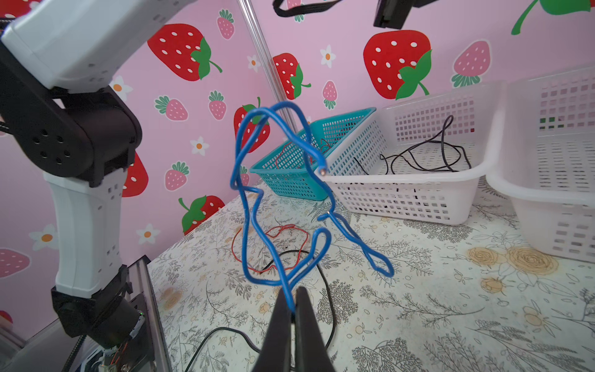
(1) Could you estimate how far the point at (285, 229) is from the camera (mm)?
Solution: The camera is 479mm from the point at (285, 229).
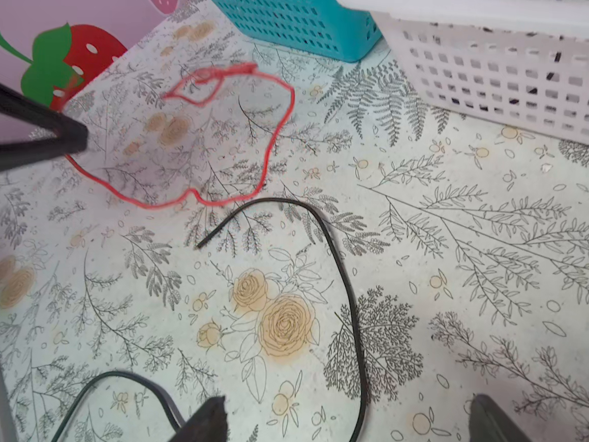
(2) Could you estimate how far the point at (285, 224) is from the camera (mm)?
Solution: The camera is 267mm from the point at (285, 224).
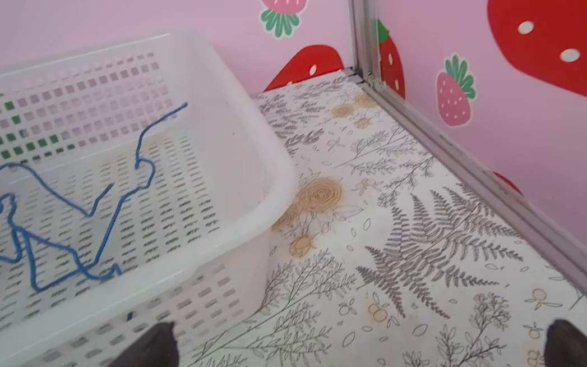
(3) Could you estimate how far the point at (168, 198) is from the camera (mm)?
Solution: The camera is 383mm from the point at (168, 198).
